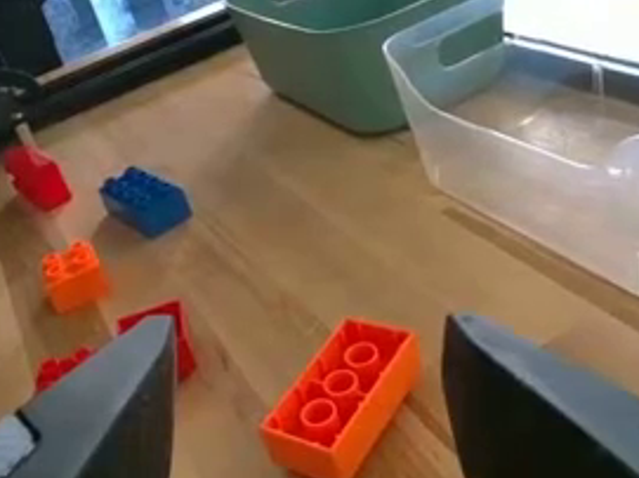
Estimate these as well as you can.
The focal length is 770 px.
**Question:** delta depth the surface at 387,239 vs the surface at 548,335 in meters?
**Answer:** 0.086m.

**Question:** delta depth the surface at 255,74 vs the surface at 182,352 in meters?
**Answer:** 0.332m.

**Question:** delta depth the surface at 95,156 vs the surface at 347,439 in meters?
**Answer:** 0.331m.

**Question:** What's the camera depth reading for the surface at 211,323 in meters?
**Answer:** 0.381m.

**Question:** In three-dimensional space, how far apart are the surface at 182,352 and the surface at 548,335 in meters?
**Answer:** 0.155m.

